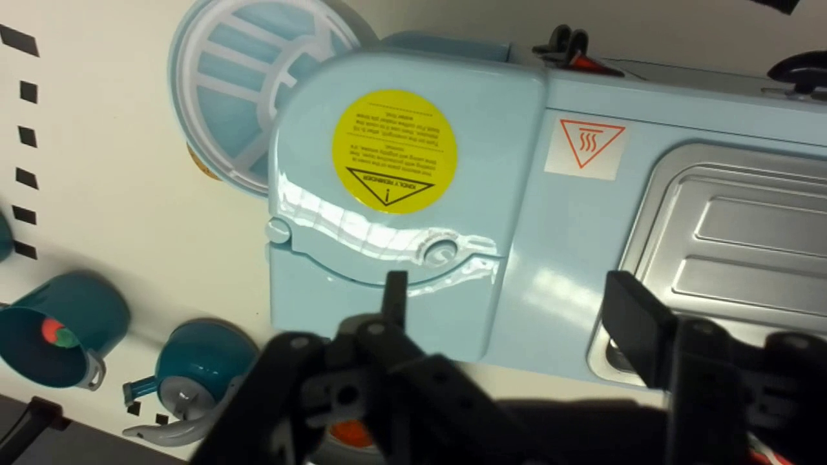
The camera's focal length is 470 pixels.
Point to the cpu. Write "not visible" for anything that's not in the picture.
not visible
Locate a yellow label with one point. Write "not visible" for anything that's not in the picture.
(395, 152)
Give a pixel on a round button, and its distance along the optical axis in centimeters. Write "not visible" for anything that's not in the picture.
(441, 252), 26.4 centimetres
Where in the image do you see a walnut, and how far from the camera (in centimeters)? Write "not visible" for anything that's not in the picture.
not visible
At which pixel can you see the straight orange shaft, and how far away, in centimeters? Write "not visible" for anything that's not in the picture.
not visible
